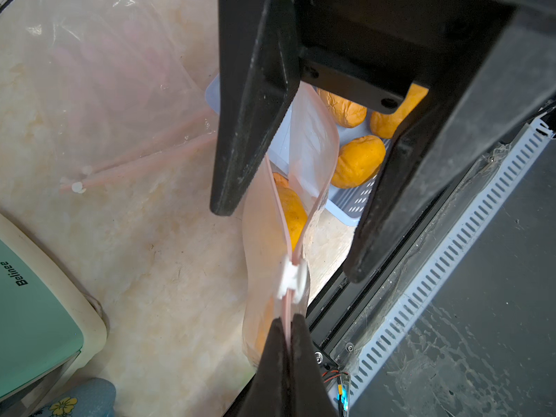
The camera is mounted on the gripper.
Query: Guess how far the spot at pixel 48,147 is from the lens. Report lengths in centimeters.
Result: 38.8
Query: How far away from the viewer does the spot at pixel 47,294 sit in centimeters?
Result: 33.2
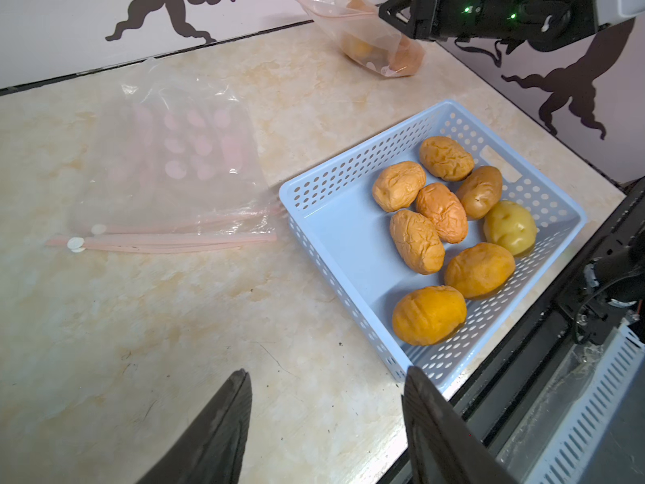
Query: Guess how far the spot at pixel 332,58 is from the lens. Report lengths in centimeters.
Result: 57.5
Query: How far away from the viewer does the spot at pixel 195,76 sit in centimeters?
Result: 49.3
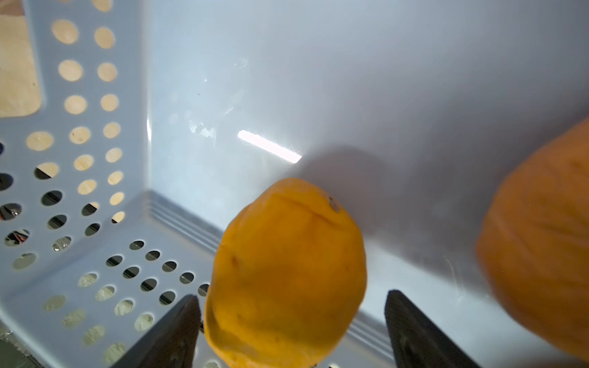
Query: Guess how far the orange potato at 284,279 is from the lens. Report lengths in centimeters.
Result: 8.0
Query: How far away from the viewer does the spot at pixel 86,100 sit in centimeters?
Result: 11.0
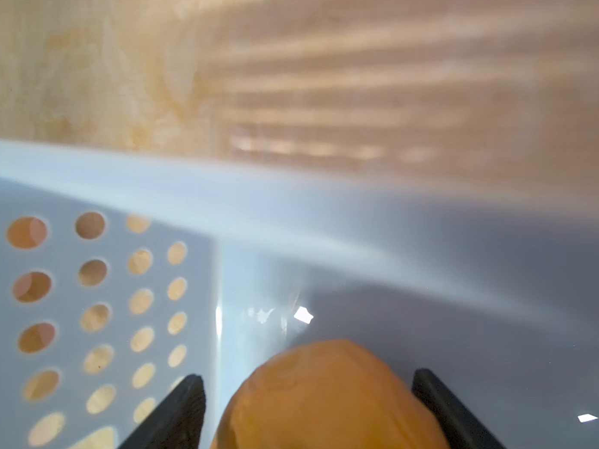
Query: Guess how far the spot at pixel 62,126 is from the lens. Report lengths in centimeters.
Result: 20.2
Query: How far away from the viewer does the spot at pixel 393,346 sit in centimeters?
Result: 9.9
